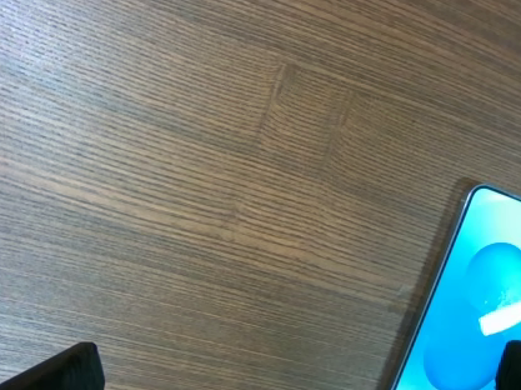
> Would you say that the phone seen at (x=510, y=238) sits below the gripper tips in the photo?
no
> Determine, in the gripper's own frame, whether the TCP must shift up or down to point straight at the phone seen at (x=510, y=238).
down
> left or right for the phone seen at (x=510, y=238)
right
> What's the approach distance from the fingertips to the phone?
13.3 centimetres
